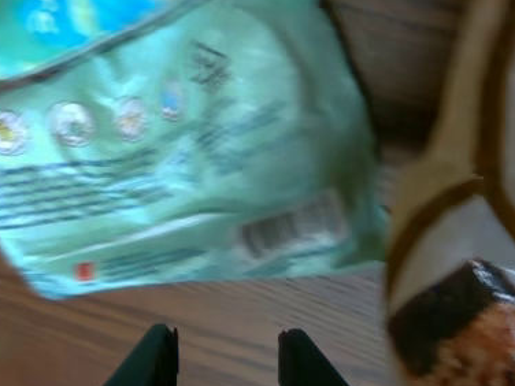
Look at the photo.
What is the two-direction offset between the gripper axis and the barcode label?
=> The in-plane displacement between the gripper axis and the barcode label amounts to 1.7 cm to the right and 1.5 cm up.
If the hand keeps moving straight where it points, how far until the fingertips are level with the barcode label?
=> Only counting the approach direction, the barcode label is forward of the fingertip plane by 2.6 cm.
